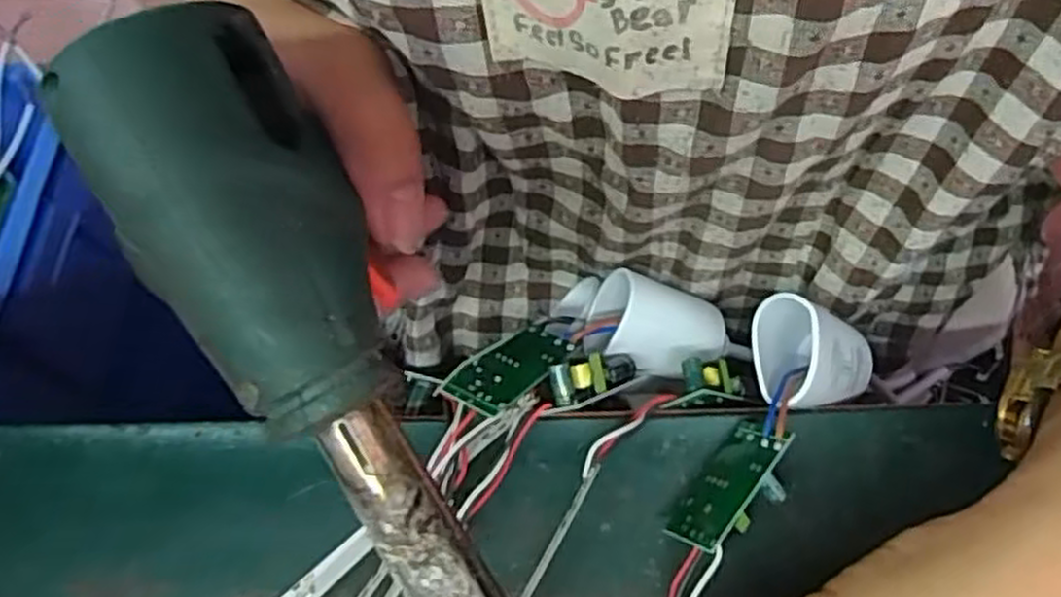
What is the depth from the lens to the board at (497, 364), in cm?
22.5
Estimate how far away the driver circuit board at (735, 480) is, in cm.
20.6
